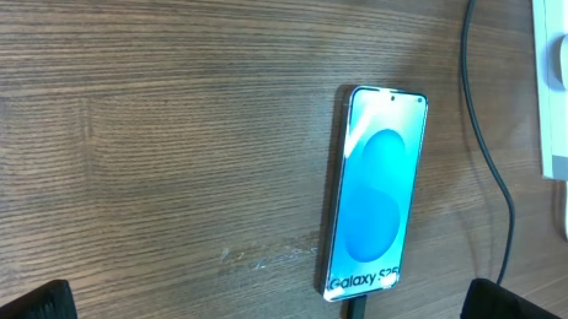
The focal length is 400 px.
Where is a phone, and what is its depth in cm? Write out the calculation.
Pixel: (381, 140)
Endpoints: (357, 295), (388, 89)
Size in pixels = √((388 − 357)² + (295 − 89)²) = 208 px
True size ≈ 14.5 cm
Distance = focal length × true size / size in pixels = 400 × 14.5 / 208 = 27.9 cm
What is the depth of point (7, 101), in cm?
16.5
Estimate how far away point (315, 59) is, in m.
0.237
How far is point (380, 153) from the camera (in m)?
0.266
